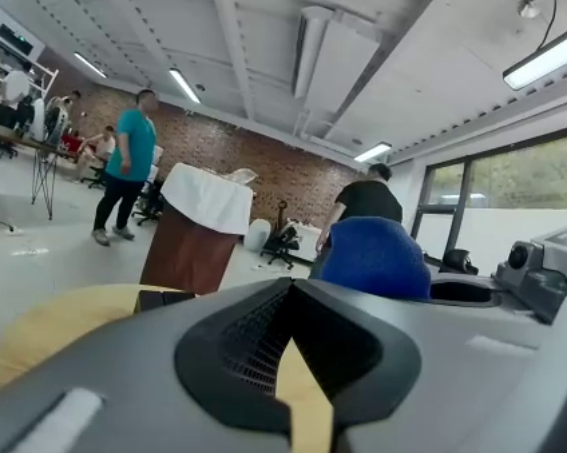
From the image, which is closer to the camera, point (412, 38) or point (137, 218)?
point (412, 38)

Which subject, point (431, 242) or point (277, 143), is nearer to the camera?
point (431, 242)

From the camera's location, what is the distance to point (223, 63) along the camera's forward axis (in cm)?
261.6

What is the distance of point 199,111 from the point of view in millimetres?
4258

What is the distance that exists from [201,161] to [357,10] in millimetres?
4263

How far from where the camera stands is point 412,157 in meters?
3.270

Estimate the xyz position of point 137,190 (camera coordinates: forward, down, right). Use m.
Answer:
(1.933, -0.333, -1.617)

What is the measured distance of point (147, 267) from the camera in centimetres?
91.3

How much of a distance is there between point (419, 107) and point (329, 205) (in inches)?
111.32

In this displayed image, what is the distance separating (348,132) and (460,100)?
7.457 feet

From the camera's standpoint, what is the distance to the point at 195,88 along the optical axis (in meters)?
3.581

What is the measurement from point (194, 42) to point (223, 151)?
248.8 cm

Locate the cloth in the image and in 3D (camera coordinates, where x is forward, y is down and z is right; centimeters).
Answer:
(376, 257), at (12.5, 2.1, 5.9)

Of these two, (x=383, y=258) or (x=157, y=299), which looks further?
(x=157, y=299)

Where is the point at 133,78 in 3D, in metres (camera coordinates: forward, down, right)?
(3.741, -3.745, -4.152)

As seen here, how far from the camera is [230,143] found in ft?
14.502

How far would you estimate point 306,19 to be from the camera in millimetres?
1153

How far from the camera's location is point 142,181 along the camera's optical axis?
1.873 m

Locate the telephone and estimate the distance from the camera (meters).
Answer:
[165,299], 0.365 meters
